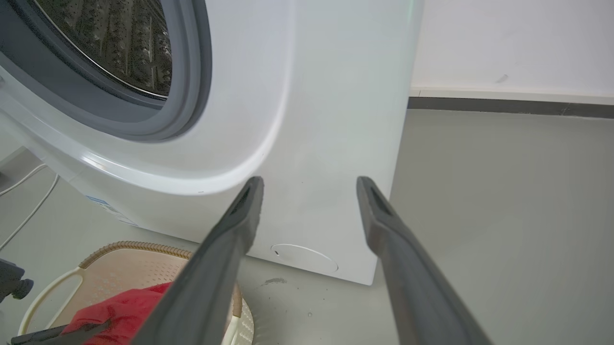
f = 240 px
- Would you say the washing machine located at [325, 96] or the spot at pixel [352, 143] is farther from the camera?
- The spot at pixel [352, 143].
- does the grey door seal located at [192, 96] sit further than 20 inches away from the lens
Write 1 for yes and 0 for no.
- 0
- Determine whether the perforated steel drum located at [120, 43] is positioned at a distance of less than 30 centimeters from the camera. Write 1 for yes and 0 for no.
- 0
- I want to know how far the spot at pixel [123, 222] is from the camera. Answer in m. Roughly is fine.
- Approximately 0.62 meters.
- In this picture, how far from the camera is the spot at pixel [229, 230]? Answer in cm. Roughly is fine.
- Approximately 8 centimeters.
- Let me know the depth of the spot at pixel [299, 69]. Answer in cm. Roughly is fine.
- Approximately 14 centimeters.
